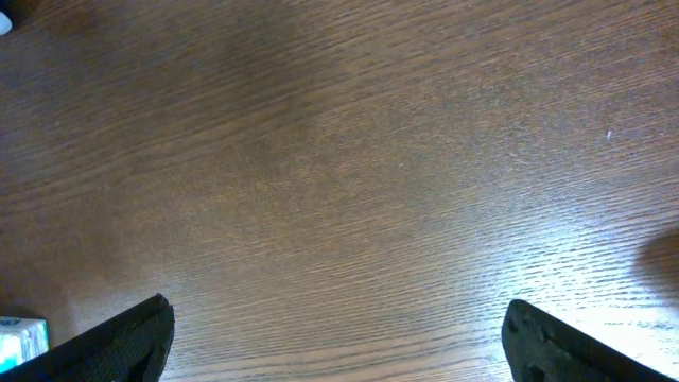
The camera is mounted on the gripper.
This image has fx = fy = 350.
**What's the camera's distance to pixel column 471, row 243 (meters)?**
0.197 meters

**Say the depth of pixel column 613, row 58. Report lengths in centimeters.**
17.2 centimeters

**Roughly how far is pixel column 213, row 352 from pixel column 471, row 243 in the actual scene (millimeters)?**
182 millimeters

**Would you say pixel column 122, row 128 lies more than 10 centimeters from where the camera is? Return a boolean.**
true

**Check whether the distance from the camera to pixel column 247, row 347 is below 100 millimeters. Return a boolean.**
false

